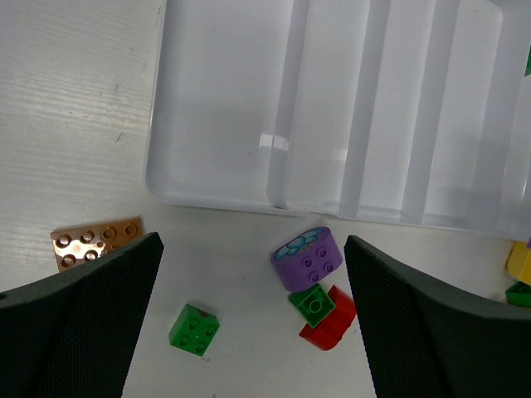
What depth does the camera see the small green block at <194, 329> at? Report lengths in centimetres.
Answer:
Maybe 27.3 cm.
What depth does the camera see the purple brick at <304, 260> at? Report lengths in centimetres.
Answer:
Maybe 27.9 cm.
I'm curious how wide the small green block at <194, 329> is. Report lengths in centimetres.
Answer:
Best guess: 3.4 cm.
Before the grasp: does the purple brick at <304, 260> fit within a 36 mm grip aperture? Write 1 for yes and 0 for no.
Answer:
0
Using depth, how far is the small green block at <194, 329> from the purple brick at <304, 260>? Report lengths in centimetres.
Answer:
Roughly 11.0 cm.
